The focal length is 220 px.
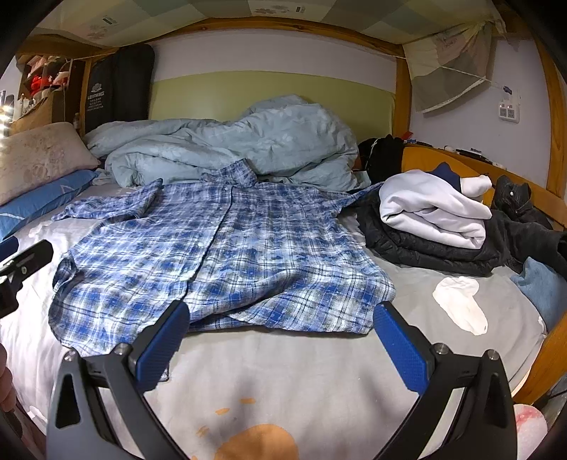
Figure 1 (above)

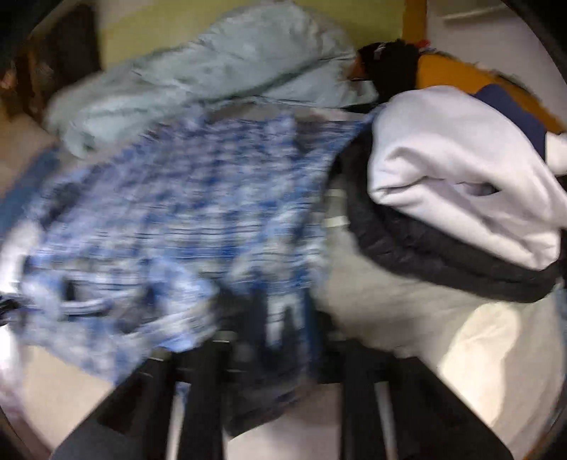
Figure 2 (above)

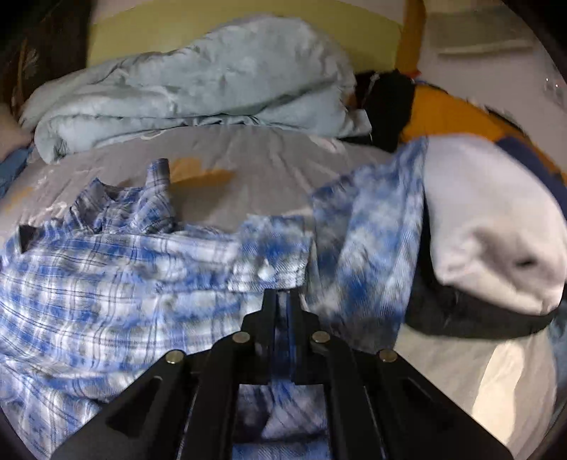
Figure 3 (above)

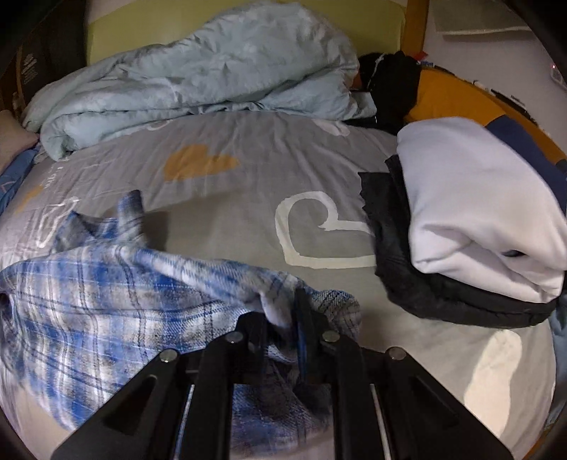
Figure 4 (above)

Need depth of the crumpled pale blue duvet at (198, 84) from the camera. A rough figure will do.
Looks like 374 mm.
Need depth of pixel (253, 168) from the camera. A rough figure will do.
I'd say 299 mm.
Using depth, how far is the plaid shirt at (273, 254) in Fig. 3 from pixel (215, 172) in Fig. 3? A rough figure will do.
Around 232 mm, point to point.
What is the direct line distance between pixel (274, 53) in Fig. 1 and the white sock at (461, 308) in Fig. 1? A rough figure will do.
I'd say 1342 mm.
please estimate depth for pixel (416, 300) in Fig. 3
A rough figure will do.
Depth: 147 mm.
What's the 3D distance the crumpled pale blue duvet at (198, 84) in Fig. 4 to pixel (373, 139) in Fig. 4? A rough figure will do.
Around 407 mm.
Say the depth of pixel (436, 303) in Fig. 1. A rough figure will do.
It's 256 mm away.
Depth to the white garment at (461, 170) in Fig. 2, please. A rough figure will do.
The camera is 120 mm from the white garment at (461, 170) in Fig. 2.
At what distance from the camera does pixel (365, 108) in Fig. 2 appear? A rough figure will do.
Maybe 513 mm.
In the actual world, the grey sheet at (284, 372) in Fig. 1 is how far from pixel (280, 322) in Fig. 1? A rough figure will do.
Around 55 mm, point to point.
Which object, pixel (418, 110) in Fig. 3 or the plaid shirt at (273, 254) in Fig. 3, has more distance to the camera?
I think pixel (418, 110) in Fig. 3.
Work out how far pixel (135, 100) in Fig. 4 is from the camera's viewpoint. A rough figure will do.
Close to 359 mm.
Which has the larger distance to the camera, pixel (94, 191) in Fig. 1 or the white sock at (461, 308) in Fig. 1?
My answer is pixel (94, 191) in Fig. 1.
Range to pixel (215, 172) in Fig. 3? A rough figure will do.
It's about 334 mm away.
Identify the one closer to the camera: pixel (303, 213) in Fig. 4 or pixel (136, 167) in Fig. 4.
Pixel (303, 213) in Fig. 4 is nearer the lens.
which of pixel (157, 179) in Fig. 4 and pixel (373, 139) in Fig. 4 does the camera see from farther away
The farther one is pixel (373, 139) in Fig. 4.
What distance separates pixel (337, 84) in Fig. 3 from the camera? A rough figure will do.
It's 460 mm away.
